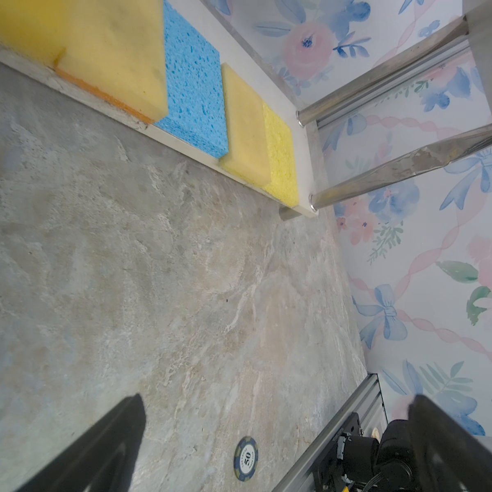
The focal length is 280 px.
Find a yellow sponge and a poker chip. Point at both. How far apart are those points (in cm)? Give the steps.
Yellow sponge: at (245, 161), depth ≈ 30.3 cm
Poker chip: at (245, 458), depth ≈ 31.9 cm
Difference in the image plane ≈ 31.7 cm
Depth difference = 31.9 − 30.3 = 1.6 cm
Total distance = √(difference in the image plane² + depth difference²) = √(31.7² + 1.6²) = 31.7 cm
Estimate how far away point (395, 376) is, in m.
0.743
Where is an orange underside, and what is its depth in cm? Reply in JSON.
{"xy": [75, 80], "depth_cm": 18.4}
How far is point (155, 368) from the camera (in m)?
0.258
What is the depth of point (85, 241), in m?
0.232
